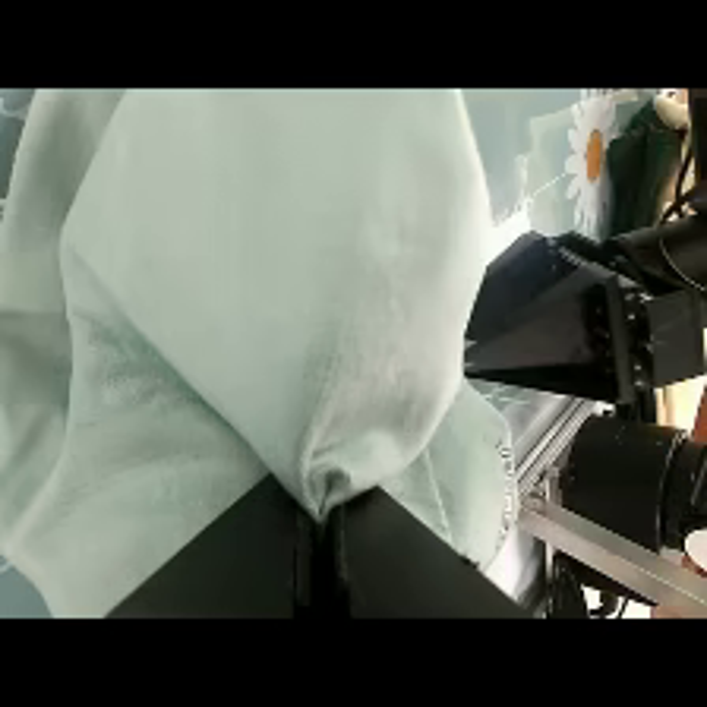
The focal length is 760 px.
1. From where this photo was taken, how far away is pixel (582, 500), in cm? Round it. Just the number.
59
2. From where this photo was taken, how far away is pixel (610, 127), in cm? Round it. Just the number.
64
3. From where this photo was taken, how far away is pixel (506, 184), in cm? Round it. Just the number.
50
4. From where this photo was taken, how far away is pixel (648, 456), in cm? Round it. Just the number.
57
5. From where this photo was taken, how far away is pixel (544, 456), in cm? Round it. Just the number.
58
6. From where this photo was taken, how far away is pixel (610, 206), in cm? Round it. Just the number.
66
